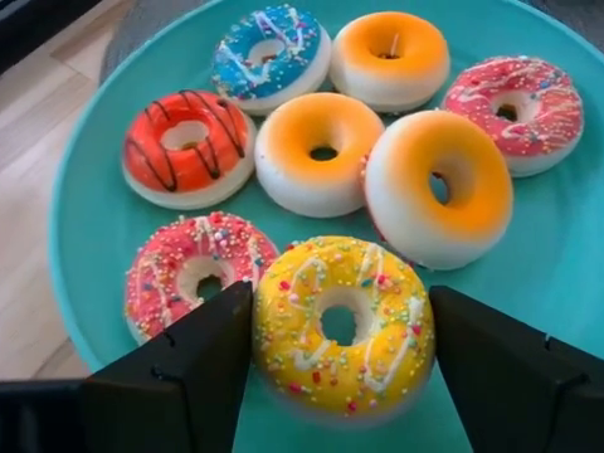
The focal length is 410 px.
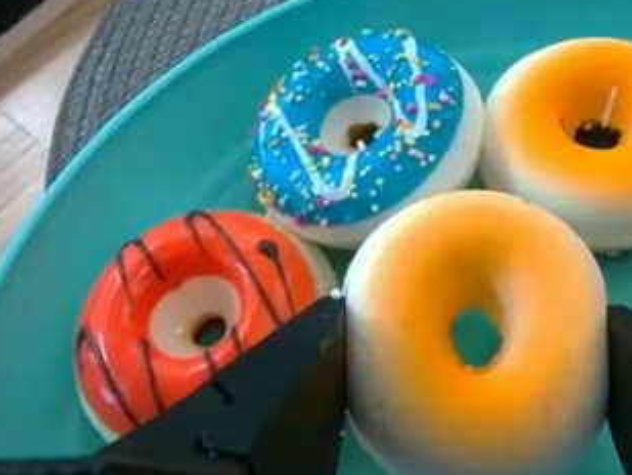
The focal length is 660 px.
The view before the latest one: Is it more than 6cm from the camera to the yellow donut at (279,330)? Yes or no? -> yes
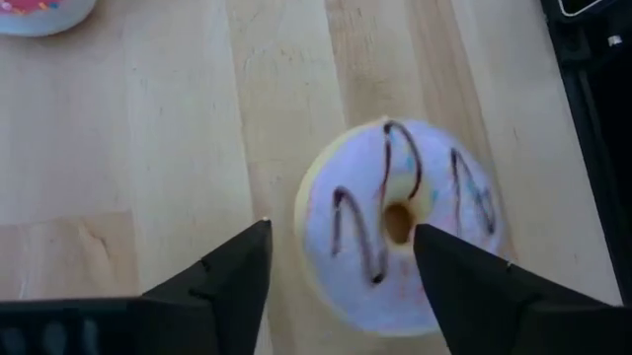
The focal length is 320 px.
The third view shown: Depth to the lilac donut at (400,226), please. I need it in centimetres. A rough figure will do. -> 12
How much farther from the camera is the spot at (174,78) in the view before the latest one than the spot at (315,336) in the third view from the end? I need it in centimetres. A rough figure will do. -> 6
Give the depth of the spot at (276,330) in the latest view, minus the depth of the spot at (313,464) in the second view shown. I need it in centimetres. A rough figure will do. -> 4
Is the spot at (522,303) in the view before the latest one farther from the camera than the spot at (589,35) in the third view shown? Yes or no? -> no
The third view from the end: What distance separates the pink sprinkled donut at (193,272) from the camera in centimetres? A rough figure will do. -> 12
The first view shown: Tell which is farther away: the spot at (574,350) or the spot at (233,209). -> spot at (233,209)
